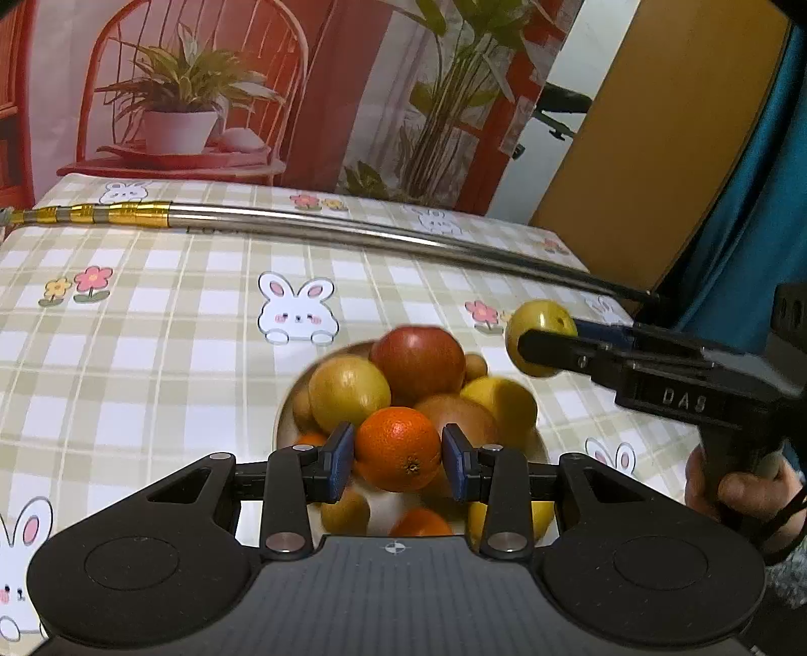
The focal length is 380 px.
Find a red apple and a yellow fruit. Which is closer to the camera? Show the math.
Red apple: at (421, 361), depth: about 22.1 cm
Yellow fruit: at (348, 388), depth: about 18.1 cm
Comparison: 18.1 < 22.1
Answer: yellow fruit
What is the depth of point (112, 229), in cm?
29.1
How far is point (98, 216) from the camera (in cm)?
28.1
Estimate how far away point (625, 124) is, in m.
0.513
